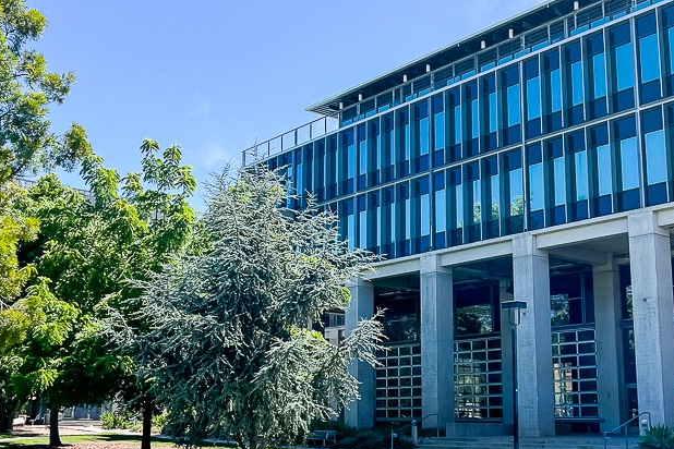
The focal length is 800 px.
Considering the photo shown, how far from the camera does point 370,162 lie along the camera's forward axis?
41.4 meters

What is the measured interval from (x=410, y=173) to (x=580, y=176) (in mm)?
9796

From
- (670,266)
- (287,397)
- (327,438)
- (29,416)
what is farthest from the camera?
(29,416)

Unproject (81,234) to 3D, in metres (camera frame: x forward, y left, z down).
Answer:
(26.19, 8.31, 0.33)

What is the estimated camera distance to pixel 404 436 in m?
34.0

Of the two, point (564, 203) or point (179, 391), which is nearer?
point (179, 391)

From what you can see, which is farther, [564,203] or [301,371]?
[564,203]

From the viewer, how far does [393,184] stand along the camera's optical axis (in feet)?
130

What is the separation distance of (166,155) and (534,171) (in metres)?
15.4

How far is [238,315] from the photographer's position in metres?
15.8

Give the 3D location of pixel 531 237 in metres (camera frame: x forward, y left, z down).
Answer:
(32.55, -7.88, 0.51)

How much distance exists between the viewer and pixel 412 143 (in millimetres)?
39135

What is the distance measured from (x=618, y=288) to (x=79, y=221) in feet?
74.1

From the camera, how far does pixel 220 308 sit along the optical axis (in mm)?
15776

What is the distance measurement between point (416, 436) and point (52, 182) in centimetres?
1738

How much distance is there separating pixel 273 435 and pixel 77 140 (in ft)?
27.4

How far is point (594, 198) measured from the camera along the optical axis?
30541mm

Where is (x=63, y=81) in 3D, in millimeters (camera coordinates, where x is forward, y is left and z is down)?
(18668, 6360, -3340)

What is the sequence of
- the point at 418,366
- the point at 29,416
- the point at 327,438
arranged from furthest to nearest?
the point at 29,416 > the point at 418,366 > the point at 327,438

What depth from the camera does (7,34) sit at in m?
17.7

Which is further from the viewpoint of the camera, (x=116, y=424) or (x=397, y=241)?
(x=116, y=424)

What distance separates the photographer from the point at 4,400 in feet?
137

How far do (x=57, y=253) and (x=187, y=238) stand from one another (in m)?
4.55
